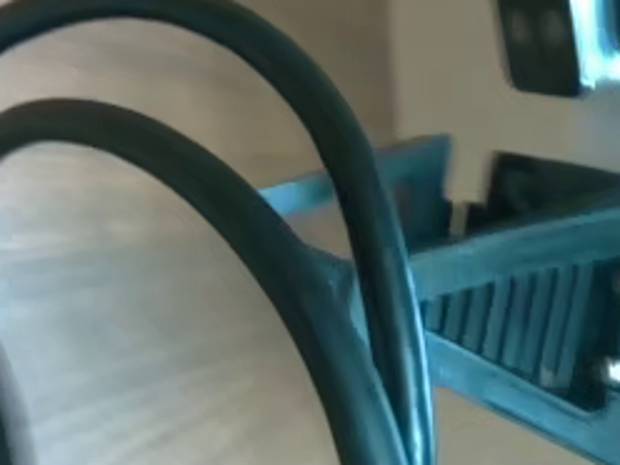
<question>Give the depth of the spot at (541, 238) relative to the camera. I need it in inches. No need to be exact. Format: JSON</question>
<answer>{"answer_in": 6}</answer>
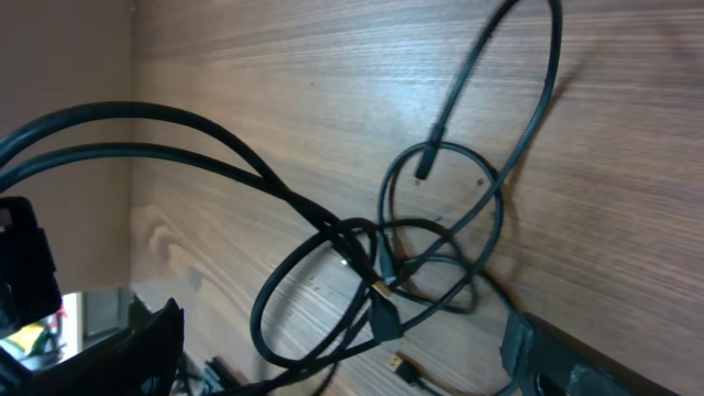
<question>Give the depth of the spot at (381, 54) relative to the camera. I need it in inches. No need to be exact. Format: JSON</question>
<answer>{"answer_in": 13}</answer>
